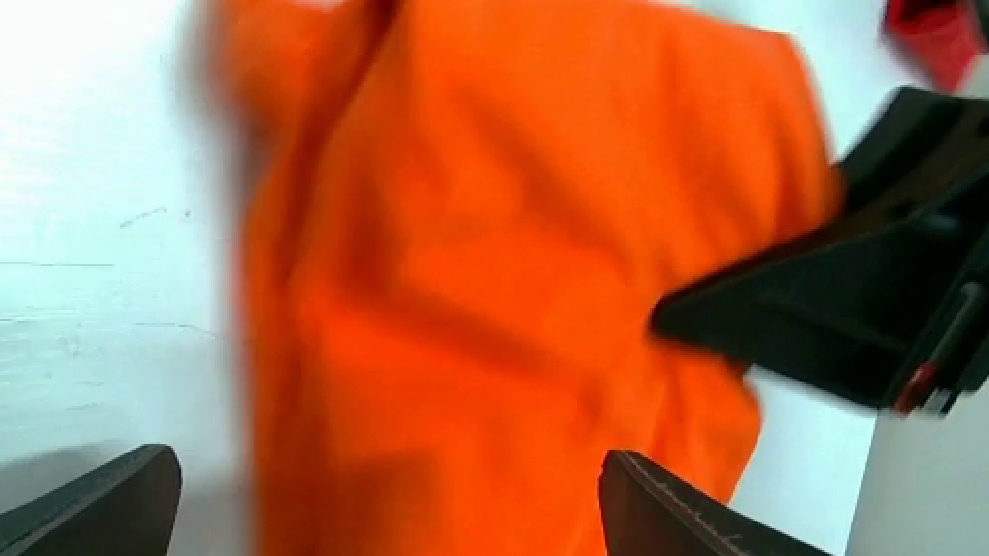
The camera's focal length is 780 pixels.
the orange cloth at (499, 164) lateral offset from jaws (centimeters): 2.7 to the right
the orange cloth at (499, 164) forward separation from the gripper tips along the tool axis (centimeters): 8.5
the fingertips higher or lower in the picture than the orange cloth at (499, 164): lower
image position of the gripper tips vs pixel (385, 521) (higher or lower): higher
